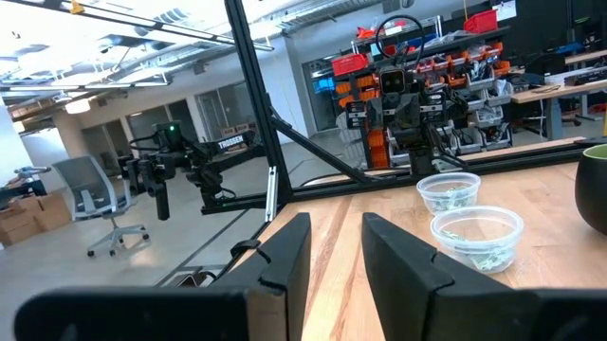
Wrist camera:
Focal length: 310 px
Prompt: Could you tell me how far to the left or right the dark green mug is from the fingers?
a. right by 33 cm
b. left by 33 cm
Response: a

